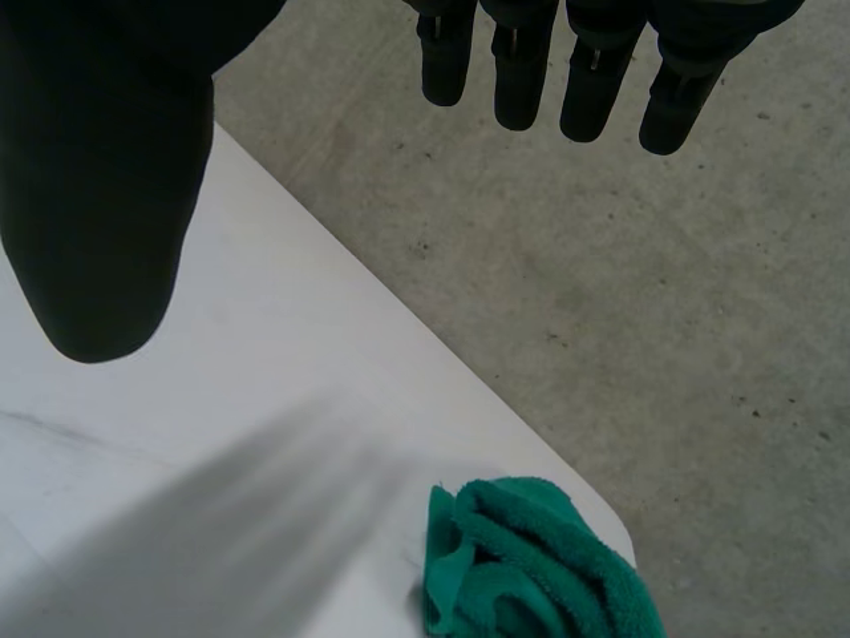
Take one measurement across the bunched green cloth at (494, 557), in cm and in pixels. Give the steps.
True size: about 12.1 cm
Edges: (425, 557), (622, 557)
Apparent size = 622 - 425 = 197 px
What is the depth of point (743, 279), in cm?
59.8
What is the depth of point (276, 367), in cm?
38.4
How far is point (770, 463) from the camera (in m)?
0.62
